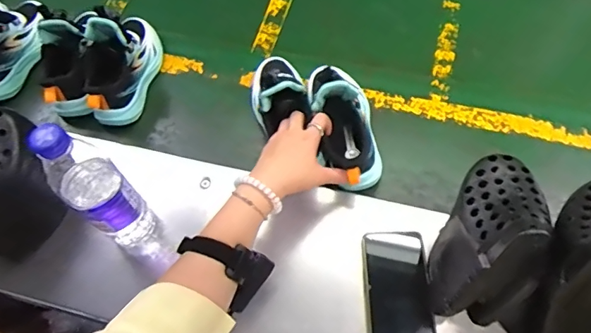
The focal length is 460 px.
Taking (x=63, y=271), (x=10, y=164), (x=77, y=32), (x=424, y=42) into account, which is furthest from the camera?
(x=424, y=42)

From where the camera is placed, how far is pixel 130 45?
68.9 cm

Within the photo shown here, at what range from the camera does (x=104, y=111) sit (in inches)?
26.79

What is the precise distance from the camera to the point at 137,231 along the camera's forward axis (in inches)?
23.44

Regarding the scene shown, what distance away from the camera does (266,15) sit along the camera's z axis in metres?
0.814

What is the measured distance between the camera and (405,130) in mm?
686

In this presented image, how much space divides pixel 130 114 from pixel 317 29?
33.9cm

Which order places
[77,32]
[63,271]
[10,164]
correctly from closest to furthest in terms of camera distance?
[10,164] → [63,271] → [77,32]

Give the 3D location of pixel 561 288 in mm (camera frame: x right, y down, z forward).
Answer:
(223, 103, 384)

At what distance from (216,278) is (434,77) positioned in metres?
0.475

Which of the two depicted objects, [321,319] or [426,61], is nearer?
[321,319]

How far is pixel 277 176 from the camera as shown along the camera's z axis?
0.515 metres

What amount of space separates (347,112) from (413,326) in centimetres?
29.3

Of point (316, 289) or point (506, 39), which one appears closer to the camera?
point (316, 289)

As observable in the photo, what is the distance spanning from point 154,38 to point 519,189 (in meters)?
0.606

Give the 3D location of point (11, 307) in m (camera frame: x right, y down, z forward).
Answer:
(-0.639, 0.316, 1.025)

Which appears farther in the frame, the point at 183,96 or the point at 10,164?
the point at 183,96

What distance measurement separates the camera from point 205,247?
48.1 centimetres

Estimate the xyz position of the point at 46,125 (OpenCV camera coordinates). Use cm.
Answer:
(-22.6, -3.7, 41.4)

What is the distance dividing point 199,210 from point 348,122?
241 millimetres

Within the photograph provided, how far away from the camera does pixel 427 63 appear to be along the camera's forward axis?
2.435 feet

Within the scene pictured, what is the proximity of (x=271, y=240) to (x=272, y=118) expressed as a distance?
0.168 m

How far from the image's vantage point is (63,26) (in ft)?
2.204
